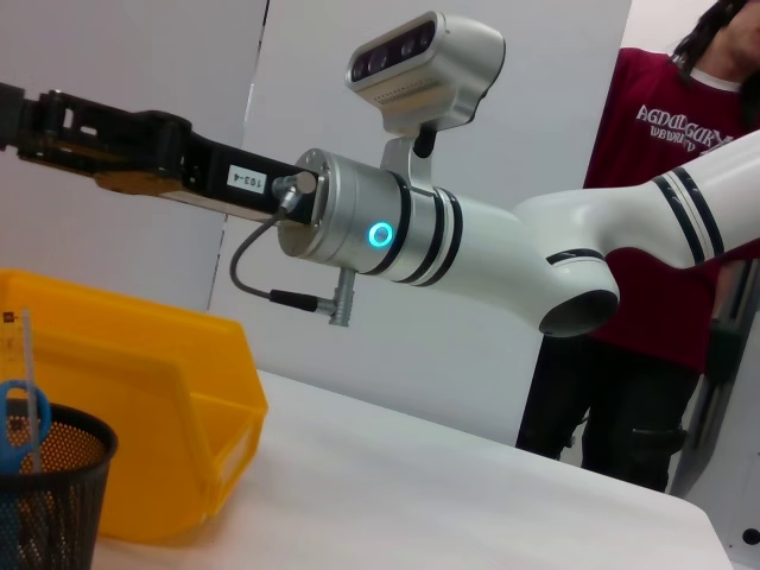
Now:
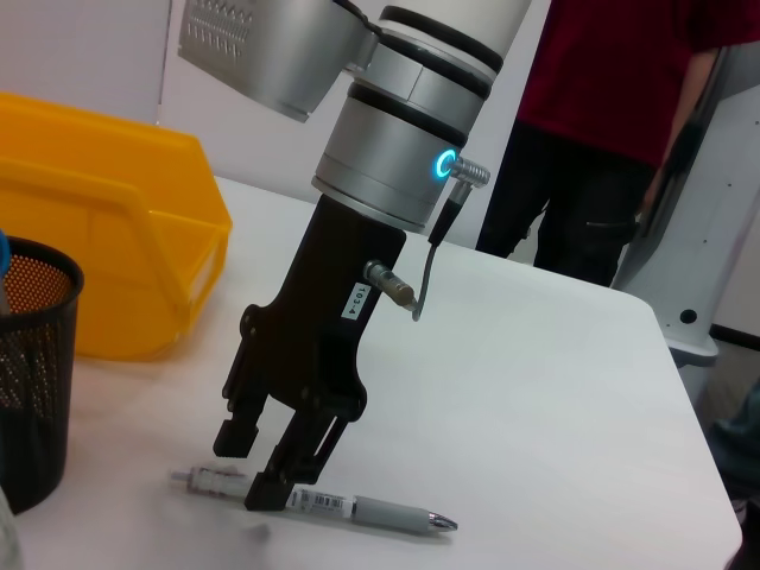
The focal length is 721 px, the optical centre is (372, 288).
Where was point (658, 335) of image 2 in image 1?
[715, 546]
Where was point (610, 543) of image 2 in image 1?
out of view
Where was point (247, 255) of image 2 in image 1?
[281, 443]
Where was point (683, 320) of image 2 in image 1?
[746, 540]
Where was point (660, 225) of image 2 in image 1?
[711, 435]
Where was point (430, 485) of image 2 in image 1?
out of view
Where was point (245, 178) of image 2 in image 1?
[284, 371]
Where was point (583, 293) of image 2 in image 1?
[631, 496]
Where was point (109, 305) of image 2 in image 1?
[139, 483]
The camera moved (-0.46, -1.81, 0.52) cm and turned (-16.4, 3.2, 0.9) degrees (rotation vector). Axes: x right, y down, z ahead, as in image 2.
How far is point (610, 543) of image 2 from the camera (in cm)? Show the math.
Match in image 1: out of view, so can't triangulate
Estimated depth ≈ 40.8 cm
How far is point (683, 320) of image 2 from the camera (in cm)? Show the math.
Match in image 1: (746, 540)
Lens distortion: small
With the camera's turn undone = (746, 540) rotated by (16.4, -3.2, -0.9) degrees = (680, 316)
Parallax in y = 316 - 320 = -4 px, too small to triangulate
Estimated depth ≈ 206.1 cm
